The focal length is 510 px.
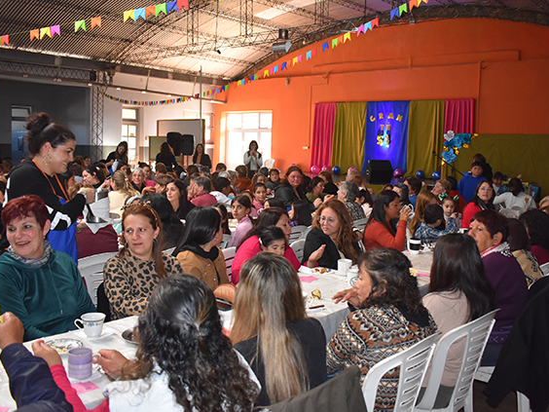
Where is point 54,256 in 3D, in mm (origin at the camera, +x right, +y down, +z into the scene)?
(-1100, 252, 2525)

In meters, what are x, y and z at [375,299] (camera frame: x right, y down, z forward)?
(0.42, 0.39, 2.10)

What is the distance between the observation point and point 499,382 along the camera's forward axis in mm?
2555

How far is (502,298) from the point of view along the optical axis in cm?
303

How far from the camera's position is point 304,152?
15.5 m

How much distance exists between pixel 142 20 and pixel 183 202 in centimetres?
920

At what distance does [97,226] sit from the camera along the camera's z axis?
435 centimetres

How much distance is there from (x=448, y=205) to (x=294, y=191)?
2.33m

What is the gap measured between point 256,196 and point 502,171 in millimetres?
6728

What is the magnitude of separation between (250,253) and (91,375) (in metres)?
1.61

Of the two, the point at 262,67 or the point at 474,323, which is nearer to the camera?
the point at 474,323

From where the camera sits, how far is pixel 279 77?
52.3 ft

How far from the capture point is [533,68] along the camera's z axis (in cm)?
1155

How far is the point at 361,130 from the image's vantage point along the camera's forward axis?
14.0 meters

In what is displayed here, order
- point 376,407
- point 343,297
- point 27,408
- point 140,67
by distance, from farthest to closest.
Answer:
1. point 140,67
2. point 343,297
3. point 376,407
4. point 27,408

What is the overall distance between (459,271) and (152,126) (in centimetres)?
1523

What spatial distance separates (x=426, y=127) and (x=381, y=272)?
1162 cm

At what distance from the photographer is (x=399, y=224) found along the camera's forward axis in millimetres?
4536

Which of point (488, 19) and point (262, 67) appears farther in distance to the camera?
point (262, 67)

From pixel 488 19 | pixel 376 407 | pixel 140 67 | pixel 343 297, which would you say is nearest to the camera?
pixel 376 407

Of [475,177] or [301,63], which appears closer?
[475,177]

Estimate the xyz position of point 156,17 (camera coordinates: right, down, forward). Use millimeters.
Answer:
(-3005, -4797, 12871)

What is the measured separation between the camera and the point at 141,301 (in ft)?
8.45
